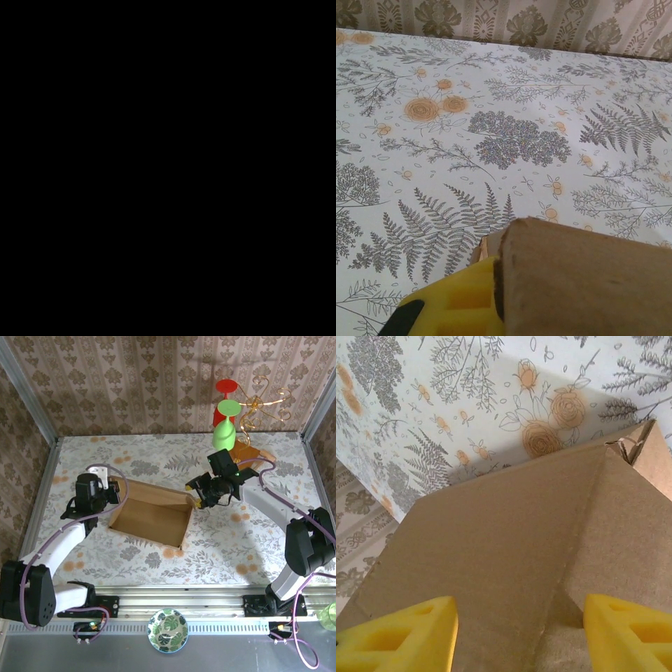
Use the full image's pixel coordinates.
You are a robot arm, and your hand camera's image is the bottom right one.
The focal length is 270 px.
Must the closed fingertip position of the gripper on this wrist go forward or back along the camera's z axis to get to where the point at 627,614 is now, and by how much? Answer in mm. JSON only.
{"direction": "back", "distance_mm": 21}

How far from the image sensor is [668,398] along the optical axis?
0.15 metres

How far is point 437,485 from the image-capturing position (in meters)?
0.40

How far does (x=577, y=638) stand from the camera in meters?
0.10

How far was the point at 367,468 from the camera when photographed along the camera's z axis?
0.55 meters

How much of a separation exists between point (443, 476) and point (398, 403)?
10.4 centimetres

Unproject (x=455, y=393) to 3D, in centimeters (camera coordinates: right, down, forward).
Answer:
(-4.5, -10.3, 25.8)

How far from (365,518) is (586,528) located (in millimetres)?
701

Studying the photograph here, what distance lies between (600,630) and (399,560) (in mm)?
196

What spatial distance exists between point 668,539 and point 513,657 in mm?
91

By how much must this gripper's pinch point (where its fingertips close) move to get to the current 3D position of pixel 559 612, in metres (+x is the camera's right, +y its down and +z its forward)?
(0.014, 0.003, 0.003)

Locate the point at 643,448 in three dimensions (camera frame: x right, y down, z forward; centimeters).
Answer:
(7.4, -2.9, 14.1)

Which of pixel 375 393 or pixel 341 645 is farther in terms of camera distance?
pixel 375 393

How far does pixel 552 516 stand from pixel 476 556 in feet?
0.17

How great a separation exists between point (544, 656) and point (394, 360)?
30.7 cm

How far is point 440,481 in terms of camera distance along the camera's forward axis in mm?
388

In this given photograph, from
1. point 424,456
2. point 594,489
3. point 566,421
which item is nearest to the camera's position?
point 594,489

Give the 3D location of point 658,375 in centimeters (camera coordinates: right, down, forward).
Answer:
(8.5, -7.1, 14.5)

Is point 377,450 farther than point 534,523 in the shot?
Yes

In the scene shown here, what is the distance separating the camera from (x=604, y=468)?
12.2 centimetres

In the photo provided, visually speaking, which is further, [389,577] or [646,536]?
[389,577]

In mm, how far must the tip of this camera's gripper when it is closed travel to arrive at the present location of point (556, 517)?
46

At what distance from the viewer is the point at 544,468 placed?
6.22 inches

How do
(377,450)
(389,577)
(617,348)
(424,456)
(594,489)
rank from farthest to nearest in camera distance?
1. (377,450)
2. (424,456)
3. (389,577)
4. (617,348)
5. (594,489)

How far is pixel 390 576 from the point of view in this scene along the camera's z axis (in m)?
0.23

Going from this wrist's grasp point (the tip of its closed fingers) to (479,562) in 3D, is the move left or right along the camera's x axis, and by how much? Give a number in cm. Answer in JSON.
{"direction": "left", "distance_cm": 1.9}

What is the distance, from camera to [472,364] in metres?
0.22
